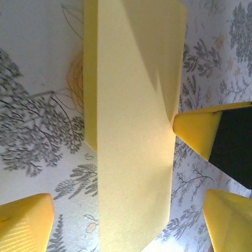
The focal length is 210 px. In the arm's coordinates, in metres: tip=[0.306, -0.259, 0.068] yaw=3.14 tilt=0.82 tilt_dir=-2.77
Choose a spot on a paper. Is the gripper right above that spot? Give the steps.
Paper: at (133, 105)
Going straight down, the gripper lands at: (71, 171)
Offset right in the picture ≈ 0.037 m
Offset up in the picture ≈ 0.040 m
Picture right, in the arm's axes = (cos(yaw), sin(yaw)) = (cos(3.14), sin(3.14)) = (-1.000, 0.002)
Picture up, in the arm's axes = (-sin(yaw), cos(yaw)) = (-0.002, -1.000)
Move = offset right × picture right + offset up × picture up = 0.037 × (-1.000, 0.002) + 0.040 × (-0.002, -1.000) = (-0.037, -0.040) m
Target = tip + move = (0.306, -0.259) + (-0.037, -0.040) = (0.269, -0.299) m
Distance to move = √((-0.037)² + (-0.040)²) = 0.054 m
Lined up (within 0.02 m)? 0.054 ≥ 0.02, so no
